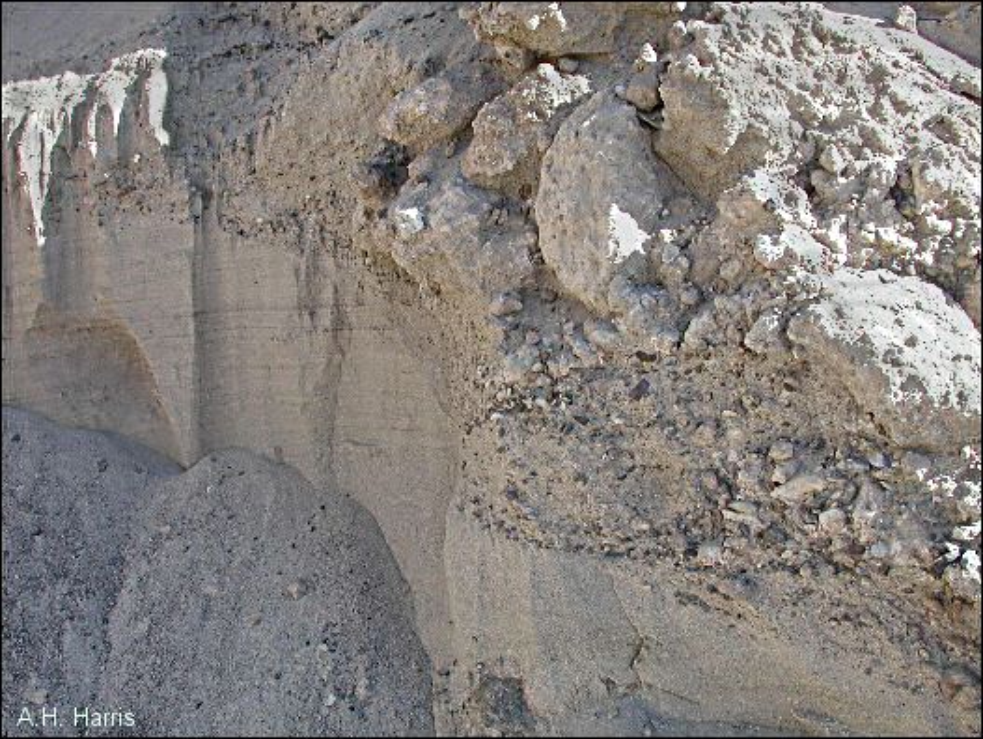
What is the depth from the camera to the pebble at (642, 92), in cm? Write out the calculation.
Edges: (646, 67), (646, 111)
Actual size across the line of sight ≈ 12.9 cm
Apparent size = 111 - 67 = 44 px
Focal length ≈ 990 px
Distance from the camera = focal length · actual size / apparent size = 990 · 12.9 / 44 = 290.2 cm
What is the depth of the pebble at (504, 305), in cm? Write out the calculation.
Edges: (490, 304), (522, 304)
Actual size across the line of sight ≈ 10.0 cm
Apparent size = 522 - 490 = 32 px
Distance from the camera = focal length · actual size / apparent size = 990 · 10.0 / 32 = 309.4 cm
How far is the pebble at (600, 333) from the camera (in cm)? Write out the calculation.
Edges: (583, 327), (620, 342)
Actual size across the line of sight ≈ 11.5 cm
Apparent size = √((620 - 583)² + (342 - 327)²) = 40 px
Distance from the camera = focal length · actual size / apparent size = 990 · 11.5 / 40 = 284.6 cm
